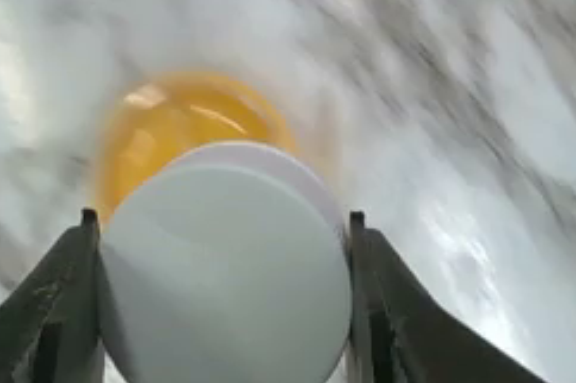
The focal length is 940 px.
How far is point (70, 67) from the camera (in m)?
0.351
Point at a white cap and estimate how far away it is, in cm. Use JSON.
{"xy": [227, 308], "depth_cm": 13.3}
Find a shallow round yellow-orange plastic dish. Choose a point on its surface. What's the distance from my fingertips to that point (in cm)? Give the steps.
Where the fingertips would meet: pixel (234, 247), depth ≈ 14.9 cm
Shallow round yellow-orange plastic dish: pixel (179, 112), depth ≈ 34.2 cm
Ahead = object depth - fingertip depth = 34.2 - 14.9 = 19.3 cm
Right of the fingertips ≈ -2.8 cm
Down from the fingertips ≈ -2.4 cm
Straight-line distance = sqrt(ahead^2 + right^2 + down^2) = sqrt(19.3^2 + (-2.8)^2 + (-2.4)^2) = 19.6 cm
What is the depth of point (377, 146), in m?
0.345
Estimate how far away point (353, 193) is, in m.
0.346
